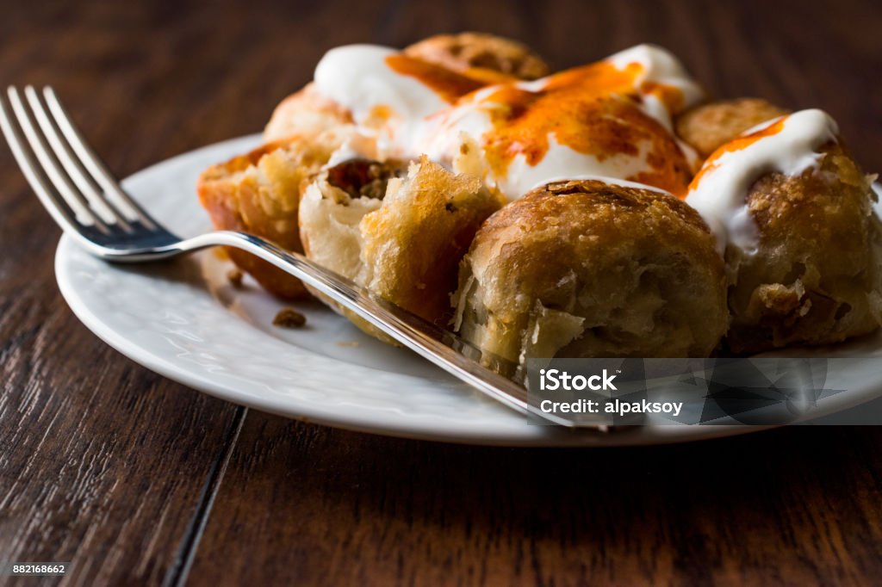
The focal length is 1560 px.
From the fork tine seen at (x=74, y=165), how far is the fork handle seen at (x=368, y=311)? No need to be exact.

The distance separating the fork tine seen at (x=74, y=165) and the fork handle seen at (x=368, y=311) is roughly 132 millimeters.

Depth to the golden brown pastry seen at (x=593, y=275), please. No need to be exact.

Looking through the camera, the golden brown pastry seen at (x=593, y=275) is about 312 millimeters away.

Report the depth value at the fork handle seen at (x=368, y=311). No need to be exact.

The z-distance from the camera to the fork handle seen at (x=368, y=311) is 321 millimeters.

